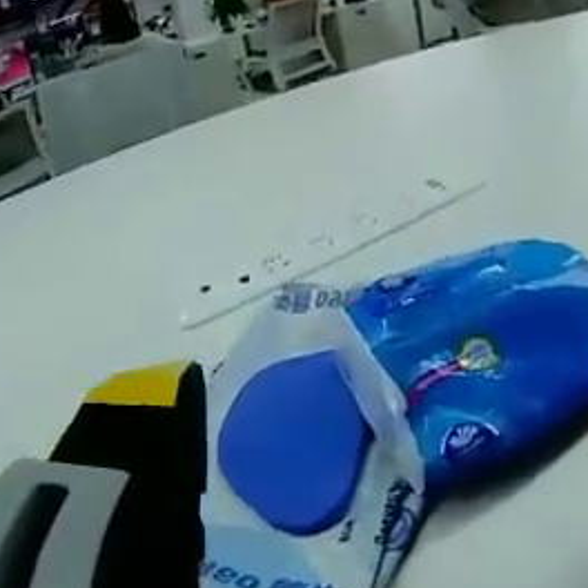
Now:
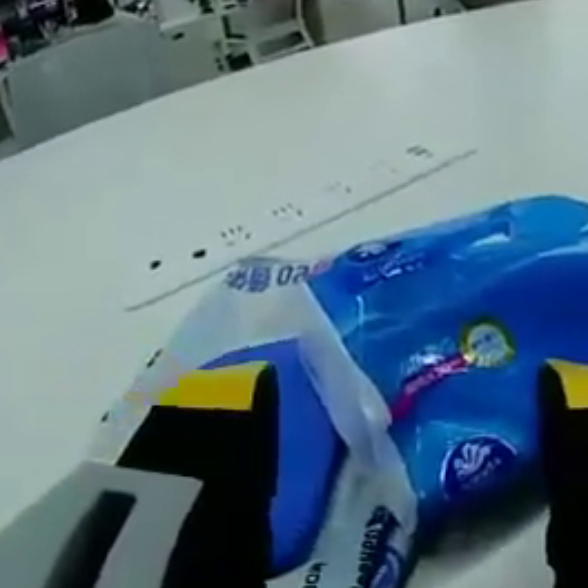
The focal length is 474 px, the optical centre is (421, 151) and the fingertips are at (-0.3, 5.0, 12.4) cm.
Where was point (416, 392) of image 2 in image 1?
[424, 389]
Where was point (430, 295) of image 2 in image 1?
[437, 318]
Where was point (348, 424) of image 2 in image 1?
[375, 415]
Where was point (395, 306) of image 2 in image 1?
[410, 326]
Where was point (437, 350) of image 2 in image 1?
[440, 358]
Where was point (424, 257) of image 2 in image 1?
[432, 289]
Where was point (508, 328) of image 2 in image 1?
[496, 342]
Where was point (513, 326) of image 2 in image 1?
[501, 340]
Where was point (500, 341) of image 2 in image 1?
[488, 351]
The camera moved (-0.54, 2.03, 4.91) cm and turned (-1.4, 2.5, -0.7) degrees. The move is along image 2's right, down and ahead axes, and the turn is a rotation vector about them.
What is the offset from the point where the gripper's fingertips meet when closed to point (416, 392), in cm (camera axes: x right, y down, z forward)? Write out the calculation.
Same point in image 1: (424, 389)
Lens distortion: too large to triangulate
Estimated depth ~ 12.1 cm
Right of the camera ~ -0.1 cm
Down from the camera ~ 6.8 cm
Offset = (right, down, depth) - fingertips = (-0.1, 6.8, 12.1) - (-0.3, 5.0, 12.4) = (0.2, 1.8, -0.3) cm
Between the fingers? maybe
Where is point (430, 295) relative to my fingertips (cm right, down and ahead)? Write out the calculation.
Same point in image 1: (437, 318)
Lens distortion: small
Without the rotation = (437, 318) rotated by (1.4, -2.5, 0.7) degrees = (414, 305)
Disparity in x = 414 - 430 = -16 px
Pixels from centre = 414 - 421 = -7 px
Depth = (focal length * move right - pixels from centre * move ahead) / disparity = (474 * (-0.54) - (-7) * 4.91) / (-16) = (-255.96 - (-34.37)) / (-16) = -221.59 / (-16) = 13.8 cm
Right of the camera ~ 0.3 cm
Down from the camera ~ 4.4 cm
Offset = (right, down, depth) - fingertips = (0.3, 4.4, 13.8) - (-0.3, 5.0, 12.4) = (0.6, -0.6, 1.4) cm
Between the fingers? maybe
